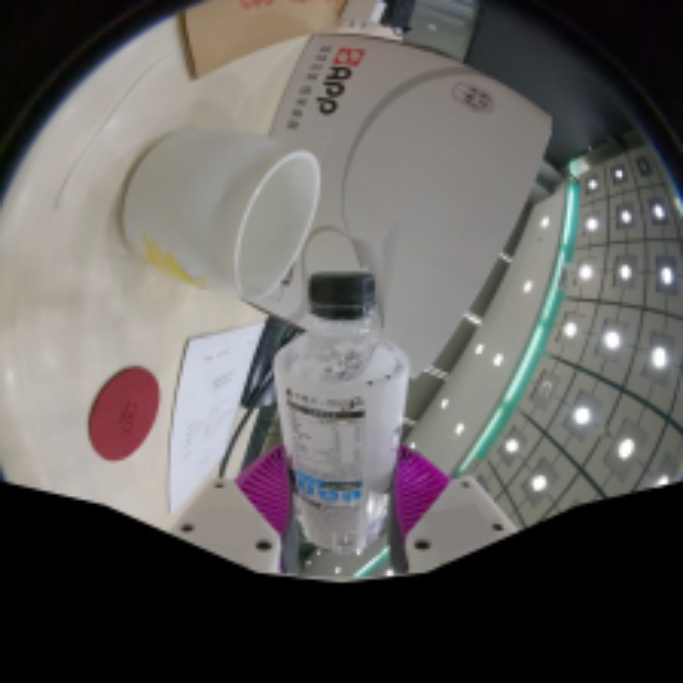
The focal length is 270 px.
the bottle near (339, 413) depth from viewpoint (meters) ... 0.087
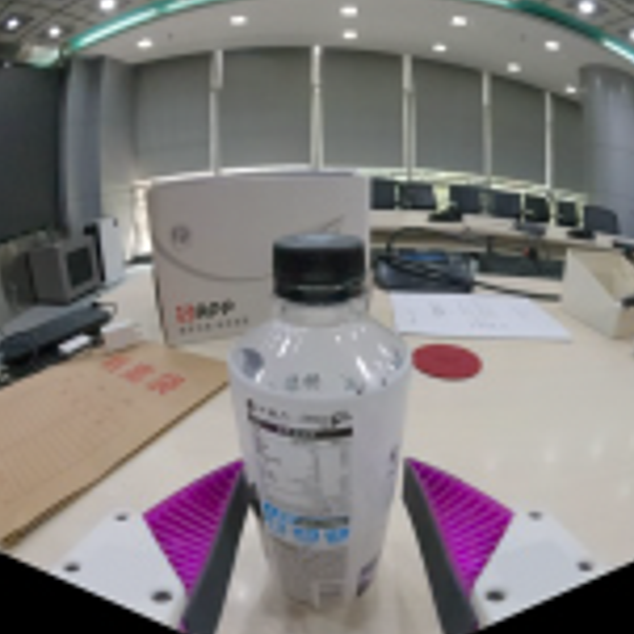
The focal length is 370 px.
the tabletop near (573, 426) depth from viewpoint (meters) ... 0.290
